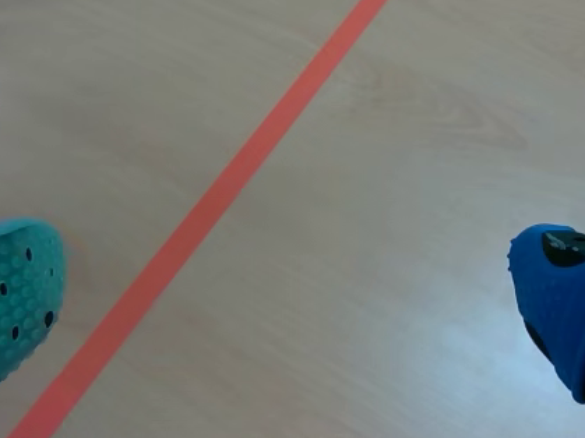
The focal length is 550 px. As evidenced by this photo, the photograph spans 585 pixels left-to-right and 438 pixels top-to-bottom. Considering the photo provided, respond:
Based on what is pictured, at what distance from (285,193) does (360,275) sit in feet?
0.261

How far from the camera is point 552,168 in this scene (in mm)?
363

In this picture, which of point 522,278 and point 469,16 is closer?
point 522,278

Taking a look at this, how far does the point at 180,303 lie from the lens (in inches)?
13.60

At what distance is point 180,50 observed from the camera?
45.7 cm

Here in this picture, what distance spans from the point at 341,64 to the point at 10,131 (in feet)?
0.842

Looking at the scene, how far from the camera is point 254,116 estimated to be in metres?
0.415

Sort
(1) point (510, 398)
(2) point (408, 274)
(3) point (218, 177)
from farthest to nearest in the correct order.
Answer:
1. (3) point (218, 177)
2. (2) point (408, 274)
3. (1) point (510, 398)

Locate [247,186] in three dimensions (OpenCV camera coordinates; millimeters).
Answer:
(-30, -23, 382)

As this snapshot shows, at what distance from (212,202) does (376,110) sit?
0.452 ft

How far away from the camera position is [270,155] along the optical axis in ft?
1.294

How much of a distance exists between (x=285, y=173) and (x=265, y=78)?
9.3 cm

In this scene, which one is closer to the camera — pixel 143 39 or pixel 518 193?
pixel 518 193

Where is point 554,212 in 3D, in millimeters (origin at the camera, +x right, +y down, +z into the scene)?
(173, -4, 346)

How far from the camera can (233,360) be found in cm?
32.4

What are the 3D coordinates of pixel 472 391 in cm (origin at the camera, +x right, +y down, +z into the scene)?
(10.1, 9.7, 29.8)

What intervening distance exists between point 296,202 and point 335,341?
0.099 m

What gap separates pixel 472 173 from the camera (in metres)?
0.369

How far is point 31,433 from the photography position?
316 mm

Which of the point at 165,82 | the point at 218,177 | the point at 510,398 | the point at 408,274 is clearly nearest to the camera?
the point at 510,398

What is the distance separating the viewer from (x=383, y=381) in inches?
12.11

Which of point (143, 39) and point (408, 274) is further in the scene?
point (143, 39)

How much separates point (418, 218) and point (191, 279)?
5.96 inches
